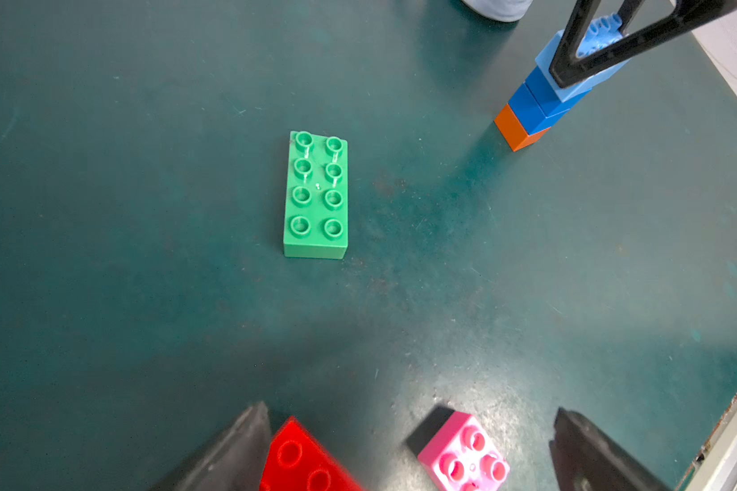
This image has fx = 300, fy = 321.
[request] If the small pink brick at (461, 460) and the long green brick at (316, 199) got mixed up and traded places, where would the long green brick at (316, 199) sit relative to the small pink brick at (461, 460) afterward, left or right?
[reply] right
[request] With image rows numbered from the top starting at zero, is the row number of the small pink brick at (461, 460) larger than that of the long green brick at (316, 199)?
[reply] yes
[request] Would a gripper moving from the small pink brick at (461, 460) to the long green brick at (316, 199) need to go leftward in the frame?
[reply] yes
